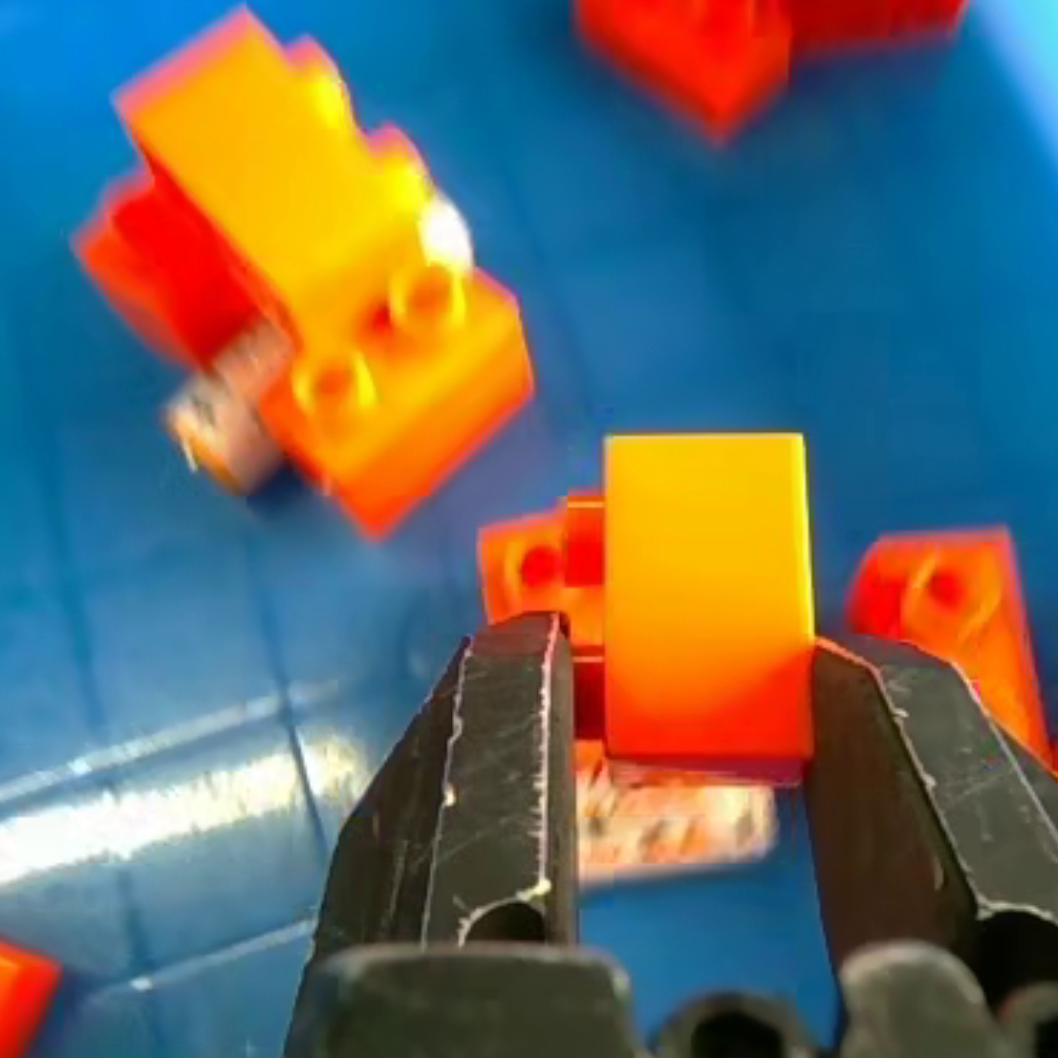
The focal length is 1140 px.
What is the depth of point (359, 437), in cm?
13.5
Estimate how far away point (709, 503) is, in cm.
10.2
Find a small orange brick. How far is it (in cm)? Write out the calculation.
Position in the image: (706, 600)
Opposite edges: (709, 434), (709, 772)
Size in the image = 772 - 434 = 338 px
True size ≈ 3.1 cm
Depth = focal length · true size / size in the image = 1140 · 3.1 / 338 = 10.5 cm
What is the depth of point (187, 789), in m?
0.141
